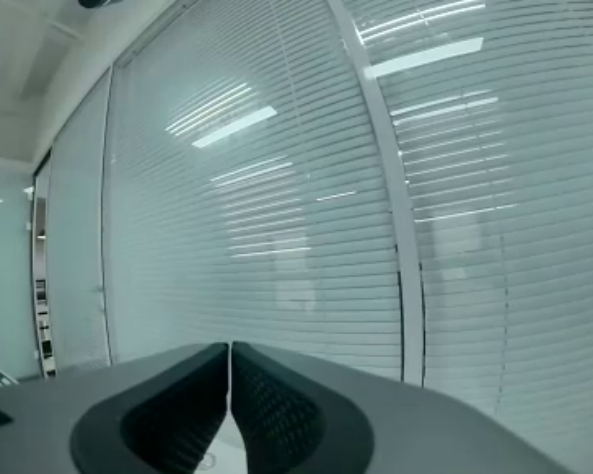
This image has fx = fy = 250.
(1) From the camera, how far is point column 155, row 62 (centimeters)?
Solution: I'd say 79cm.
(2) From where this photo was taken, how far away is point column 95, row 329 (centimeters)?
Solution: 88cm.
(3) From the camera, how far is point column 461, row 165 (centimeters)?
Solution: It's about 41cm away.
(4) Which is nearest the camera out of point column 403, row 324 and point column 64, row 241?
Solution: Going with point column 403, row 324.
